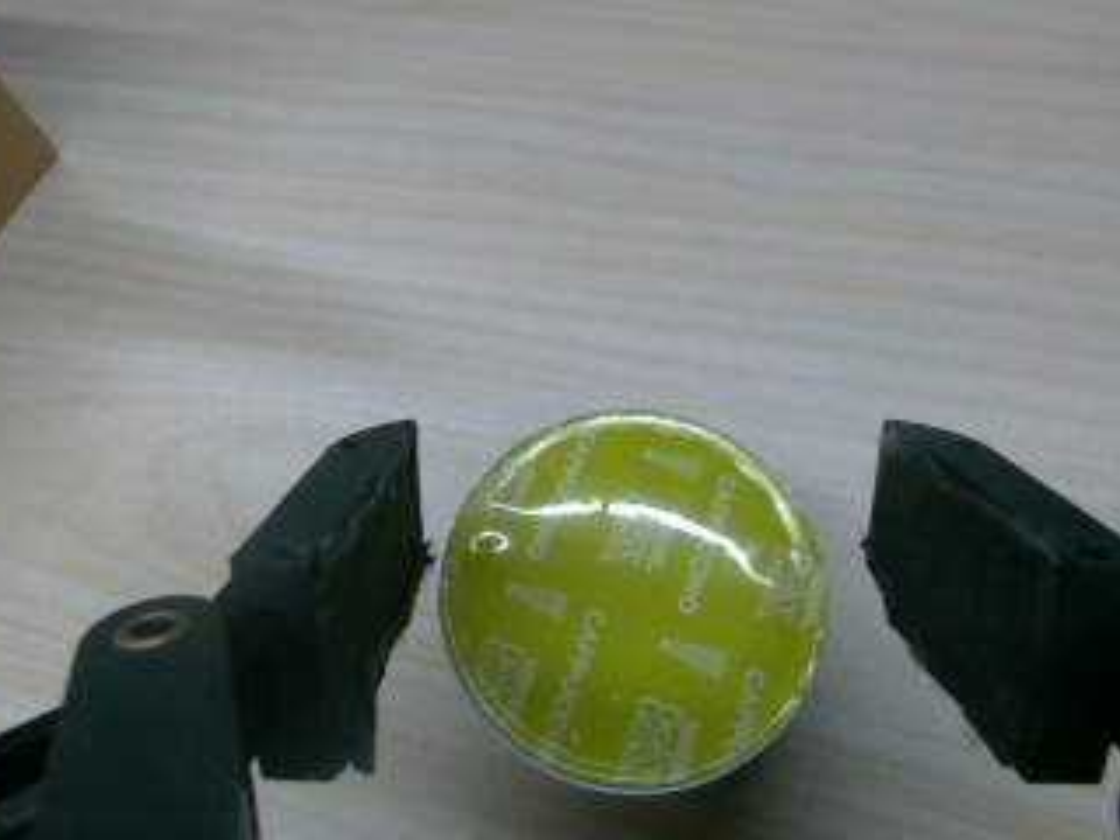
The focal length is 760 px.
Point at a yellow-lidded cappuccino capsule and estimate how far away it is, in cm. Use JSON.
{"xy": [635, 610], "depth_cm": 10.0}
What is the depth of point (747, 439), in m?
0.151
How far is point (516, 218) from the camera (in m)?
0.185
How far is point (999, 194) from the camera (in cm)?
18.1
